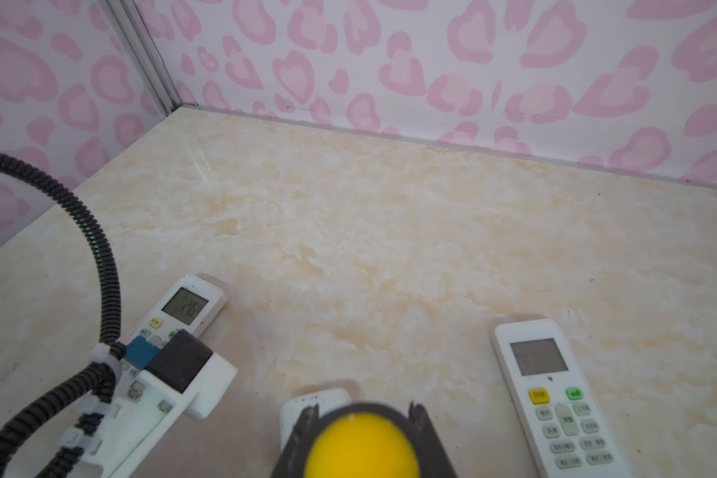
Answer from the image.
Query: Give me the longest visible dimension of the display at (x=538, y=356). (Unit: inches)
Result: 1.4
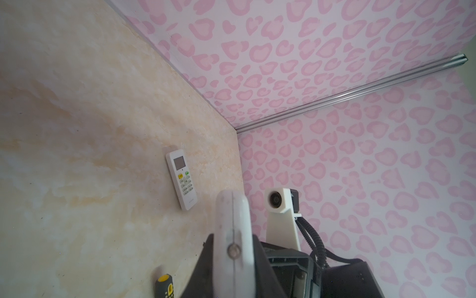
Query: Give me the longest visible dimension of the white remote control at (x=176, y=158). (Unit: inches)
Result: 5.1
